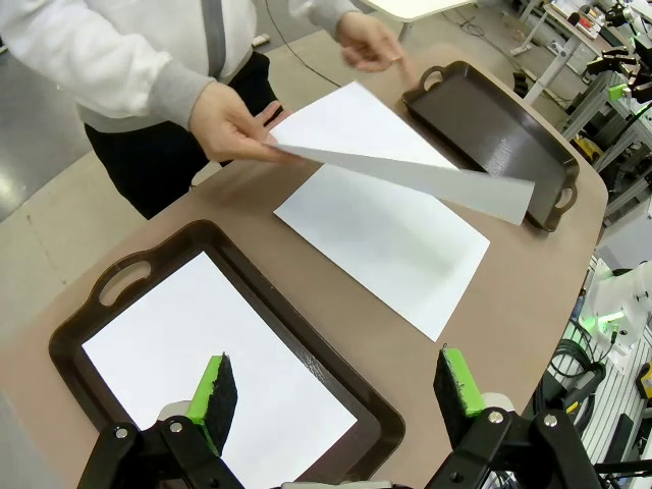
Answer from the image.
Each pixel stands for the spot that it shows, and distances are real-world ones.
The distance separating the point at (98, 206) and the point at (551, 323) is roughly 66 in.
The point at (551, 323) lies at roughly 22 in from the camera.
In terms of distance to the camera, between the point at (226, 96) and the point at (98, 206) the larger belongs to the point at (98, 206).
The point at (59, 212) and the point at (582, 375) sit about 77 in from each other.
